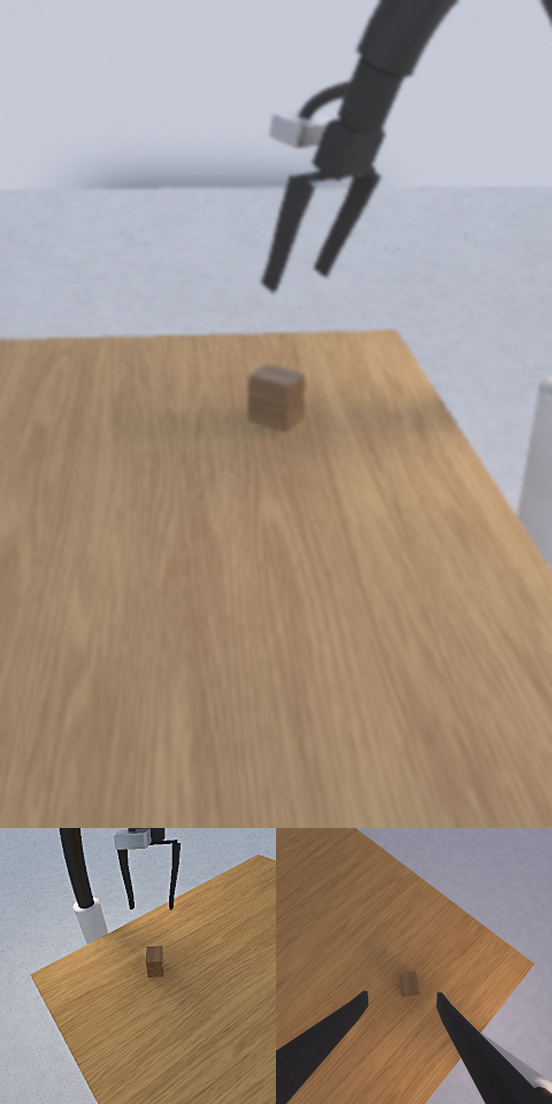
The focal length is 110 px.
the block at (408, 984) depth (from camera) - 24.9 centimetres
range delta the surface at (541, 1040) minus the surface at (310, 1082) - 65.9 centimetres
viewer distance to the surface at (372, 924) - 34.1 centimetres
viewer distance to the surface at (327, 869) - 38.3 centimetres
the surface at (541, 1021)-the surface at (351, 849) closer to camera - the surface at (351, 849)
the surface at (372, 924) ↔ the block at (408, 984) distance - 22.2 centimetres
